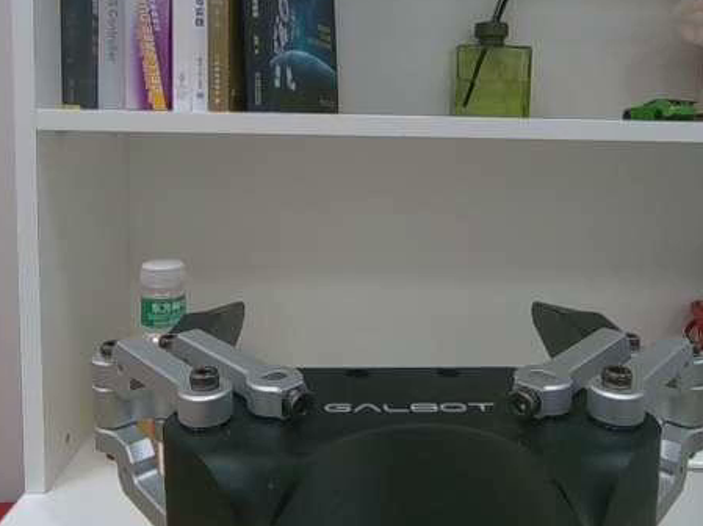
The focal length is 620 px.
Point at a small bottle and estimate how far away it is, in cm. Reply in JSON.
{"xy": [162, 274], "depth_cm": 56.2}
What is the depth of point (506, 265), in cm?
79.0
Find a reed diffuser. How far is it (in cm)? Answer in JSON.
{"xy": [492, 71], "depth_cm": 73.2}
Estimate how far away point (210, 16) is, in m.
0.561
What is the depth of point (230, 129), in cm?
46.9
